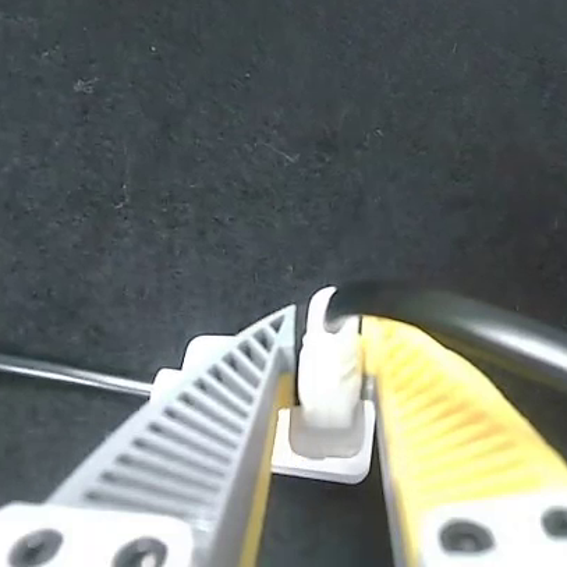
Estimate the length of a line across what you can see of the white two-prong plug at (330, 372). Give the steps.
Physical span: about 1.2 cm
Opposite edges: (297, 372), (361, 373)
Apparent span = sqrt((361 - 297)^2 + (373 - 372)^2) = 64 px
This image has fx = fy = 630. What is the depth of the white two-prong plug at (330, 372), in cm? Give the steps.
Distance = focal length * physical span / apparent span = 630 * 1.2 / 64 = 11.8 cm
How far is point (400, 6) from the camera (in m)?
0.238
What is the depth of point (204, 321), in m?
0.176
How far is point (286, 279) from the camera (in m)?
0.185
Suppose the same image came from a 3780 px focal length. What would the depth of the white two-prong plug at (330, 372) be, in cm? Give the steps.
Distance = focal length * physical span / apparent span = 3780 * 1.2 / 64 = 70.9 cm
